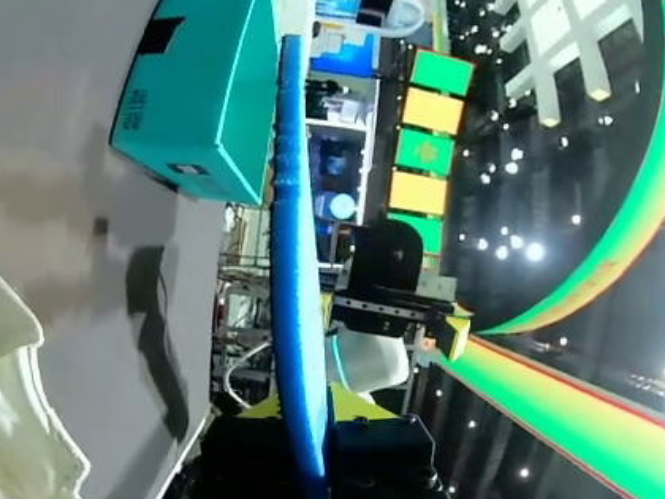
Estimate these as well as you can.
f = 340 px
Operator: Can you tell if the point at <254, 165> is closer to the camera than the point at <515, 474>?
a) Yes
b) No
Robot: a)
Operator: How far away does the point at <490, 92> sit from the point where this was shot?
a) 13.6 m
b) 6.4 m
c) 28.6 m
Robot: b)
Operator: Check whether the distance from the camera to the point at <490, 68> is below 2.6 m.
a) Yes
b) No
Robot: b)
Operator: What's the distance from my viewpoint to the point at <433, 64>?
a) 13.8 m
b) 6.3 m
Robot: b)
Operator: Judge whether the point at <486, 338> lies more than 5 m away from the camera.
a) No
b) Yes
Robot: b)
